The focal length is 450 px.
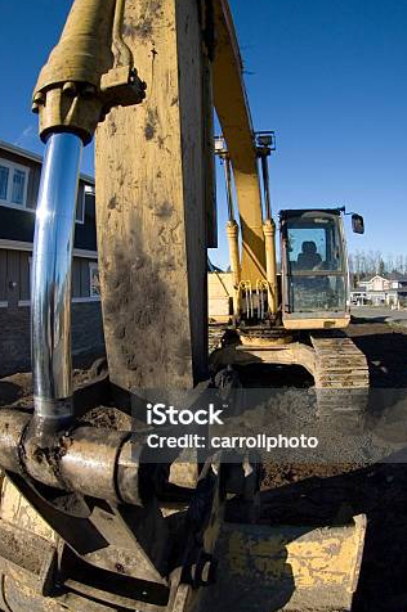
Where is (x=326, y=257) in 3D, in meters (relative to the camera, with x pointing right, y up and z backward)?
(2.03, 0.80, -7.46)

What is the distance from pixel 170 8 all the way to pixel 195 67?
0.38 metres

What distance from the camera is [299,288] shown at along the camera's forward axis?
23.4 feet

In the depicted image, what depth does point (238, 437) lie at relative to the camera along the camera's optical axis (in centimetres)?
279

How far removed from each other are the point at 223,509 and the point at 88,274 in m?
13.0

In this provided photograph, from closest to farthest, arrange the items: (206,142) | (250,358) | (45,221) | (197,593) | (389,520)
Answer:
1. (45,221)
2. (197,593)
3. (206,142)
4. (389,520)
5. (250,358)

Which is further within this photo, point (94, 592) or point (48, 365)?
point (94, 592)

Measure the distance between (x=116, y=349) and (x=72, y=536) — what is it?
82 centimetres

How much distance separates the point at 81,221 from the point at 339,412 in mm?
11459

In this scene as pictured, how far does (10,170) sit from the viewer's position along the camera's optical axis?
12.5m

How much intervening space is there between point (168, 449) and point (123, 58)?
155cm

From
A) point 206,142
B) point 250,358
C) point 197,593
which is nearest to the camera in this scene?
point 197,593

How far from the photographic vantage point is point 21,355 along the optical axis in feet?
36.2

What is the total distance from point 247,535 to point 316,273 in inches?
214

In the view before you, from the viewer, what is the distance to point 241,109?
548 cm

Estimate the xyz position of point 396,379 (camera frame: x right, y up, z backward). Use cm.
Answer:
(392, -150, -929)

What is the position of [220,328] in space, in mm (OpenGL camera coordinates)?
(272, -352, -7103)

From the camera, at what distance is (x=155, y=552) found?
1729mm

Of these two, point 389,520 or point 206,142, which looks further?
point 389,520

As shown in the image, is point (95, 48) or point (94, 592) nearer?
point (95, 48)

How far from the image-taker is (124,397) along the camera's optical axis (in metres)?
2.22

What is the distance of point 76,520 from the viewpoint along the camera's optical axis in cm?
180

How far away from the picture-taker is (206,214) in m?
2.60
